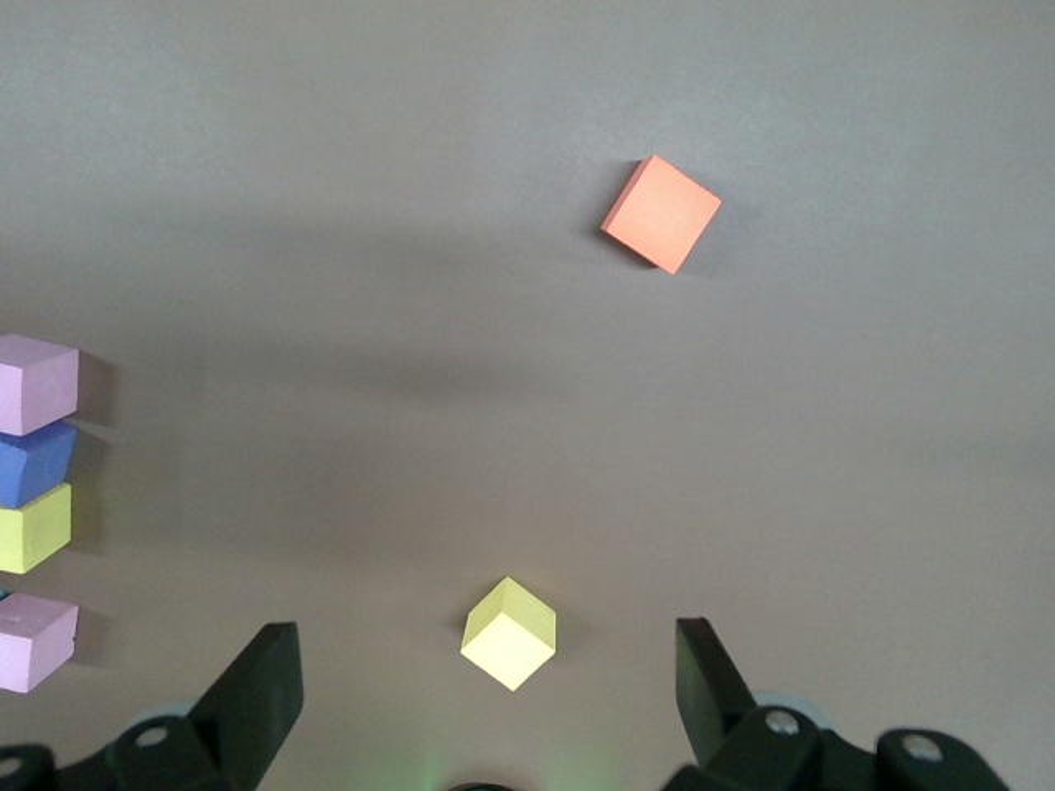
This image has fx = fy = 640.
- Wider than 4 in? I mean the orange cube seen at <661, 213>. (yes/no)
- No
- which is deeper the orange cube seen at <661, 213> or the loose yellow cube seen at <508, 633>
- The loose yellow cube is further away.
